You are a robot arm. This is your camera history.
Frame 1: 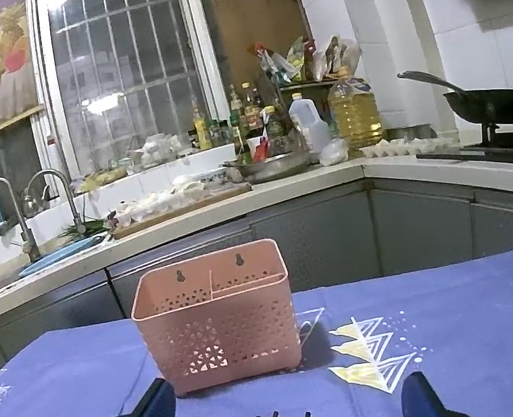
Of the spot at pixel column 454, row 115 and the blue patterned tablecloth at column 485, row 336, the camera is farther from the spot at pixel column 454, row 115.
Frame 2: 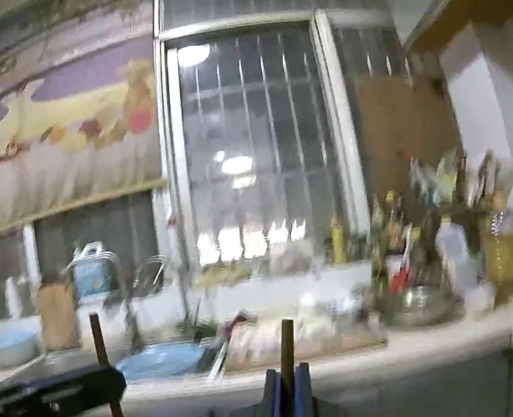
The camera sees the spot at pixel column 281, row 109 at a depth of 157 cm.
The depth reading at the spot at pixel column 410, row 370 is 66 cm.
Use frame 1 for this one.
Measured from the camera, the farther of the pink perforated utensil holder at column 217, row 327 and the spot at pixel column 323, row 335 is the spot at pixel column 323, row 335.
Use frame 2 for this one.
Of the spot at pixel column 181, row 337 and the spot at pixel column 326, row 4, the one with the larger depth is the spot at pixel column 326, row 4.
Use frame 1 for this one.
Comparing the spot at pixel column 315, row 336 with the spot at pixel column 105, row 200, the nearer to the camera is the spot at pixel column 315, row 336.
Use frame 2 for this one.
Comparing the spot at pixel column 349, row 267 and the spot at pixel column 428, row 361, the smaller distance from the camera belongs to the spot at pixel column 428, row 361.
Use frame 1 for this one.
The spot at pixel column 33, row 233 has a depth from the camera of 119 cm.
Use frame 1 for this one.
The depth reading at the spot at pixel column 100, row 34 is 145 cm.
